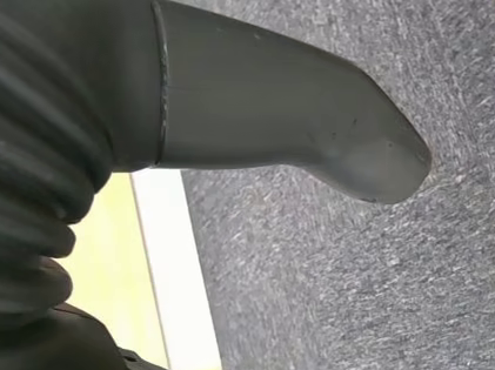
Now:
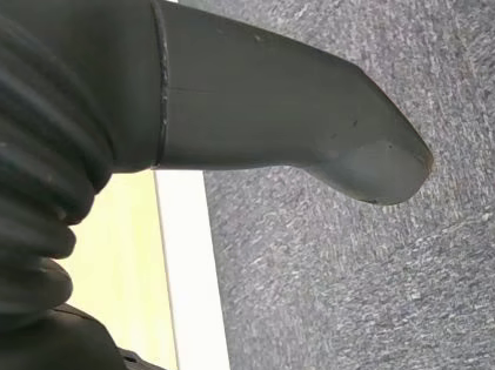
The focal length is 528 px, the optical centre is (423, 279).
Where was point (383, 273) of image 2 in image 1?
[362, 240]
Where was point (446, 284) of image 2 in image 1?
[423, 248]
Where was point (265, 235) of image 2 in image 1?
[243, 209]
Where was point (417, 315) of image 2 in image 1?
[398, 280]
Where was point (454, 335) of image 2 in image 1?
[434, 298]
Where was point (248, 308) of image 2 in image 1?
[231, 284]
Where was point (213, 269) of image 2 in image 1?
[193, 247]
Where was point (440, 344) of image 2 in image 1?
[421, 308]
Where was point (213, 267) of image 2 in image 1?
[193, 244]
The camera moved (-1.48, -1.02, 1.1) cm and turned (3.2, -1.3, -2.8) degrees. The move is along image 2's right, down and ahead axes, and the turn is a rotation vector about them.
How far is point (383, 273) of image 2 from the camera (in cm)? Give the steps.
Match in image 1: (362, 240)
Lens distortion: small
Corrected for the turn = (362, 240) rotated by (-3.2, 1.3, 2.8) degrees = (376, 267)
Parallax in x = 376 - 383 = -7 px, too small to triangulate
Depth by eye ≈ 89.8 cm
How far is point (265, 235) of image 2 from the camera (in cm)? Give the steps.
Match in image 1: (243, 209)
Lens distortion: small
Corrected for the turn = (243, 209) rotated by (-3.2, 1.3, 2.8) degrees = (260, 231)
Parallax in x = 260 - 265 = -5 px, too small to triangulate
Depth by eye ≈ 112.9 cm
